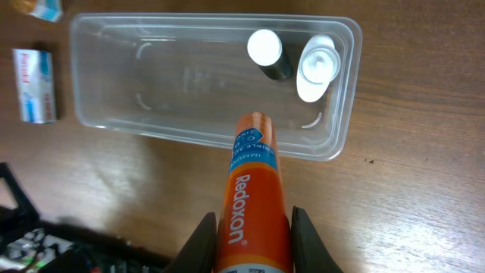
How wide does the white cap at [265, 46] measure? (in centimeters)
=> About 3.3 cm.
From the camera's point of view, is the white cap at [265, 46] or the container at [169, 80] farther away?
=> The container.
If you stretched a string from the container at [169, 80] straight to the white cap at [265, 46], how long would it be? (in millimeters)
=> About 207 mm.
